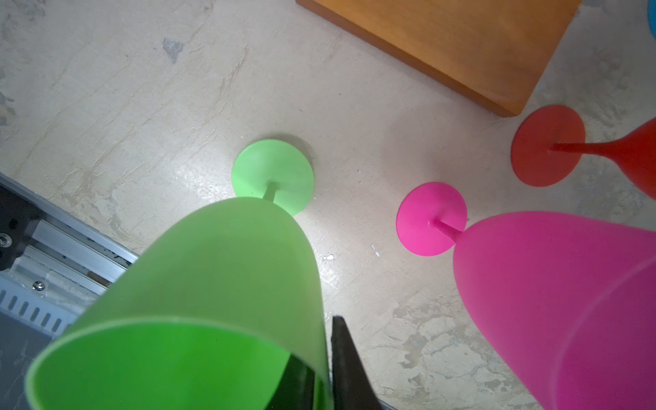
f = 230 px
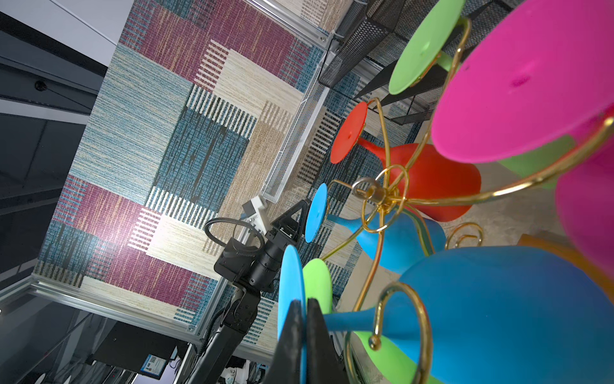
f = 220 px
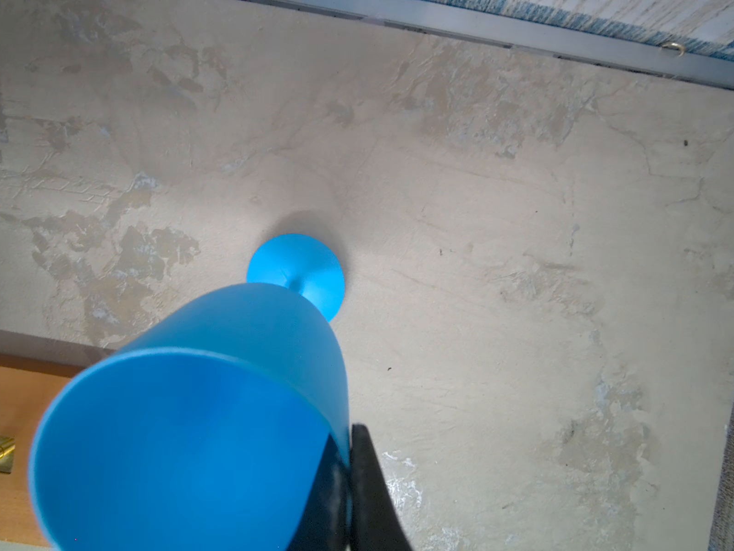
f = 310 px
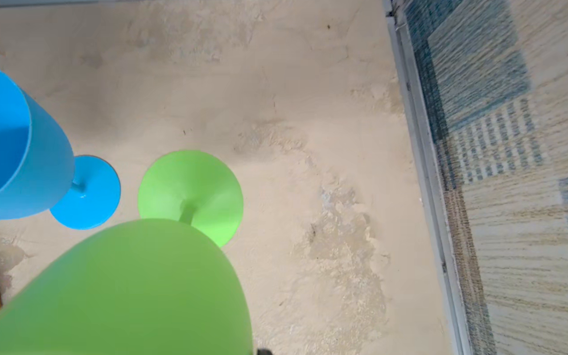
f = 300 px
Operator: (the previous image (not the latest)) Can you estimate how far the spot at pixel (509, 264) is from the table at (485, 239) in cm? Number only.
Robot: 2.9
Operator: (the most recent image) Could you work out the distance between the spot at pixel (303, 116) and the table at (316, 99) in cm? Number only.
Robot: 2.8
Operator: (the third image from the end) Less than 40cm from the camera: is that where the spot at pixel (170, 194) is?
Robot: no
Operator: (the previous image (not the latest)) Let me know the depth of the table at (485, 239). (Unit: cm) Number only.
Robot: 26.2
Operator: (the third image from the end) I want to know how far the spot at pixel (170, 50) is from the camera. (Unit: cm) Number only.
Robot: 64.4
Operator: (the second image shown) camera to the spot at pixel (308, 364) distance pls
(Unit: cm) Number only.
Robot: 6.5
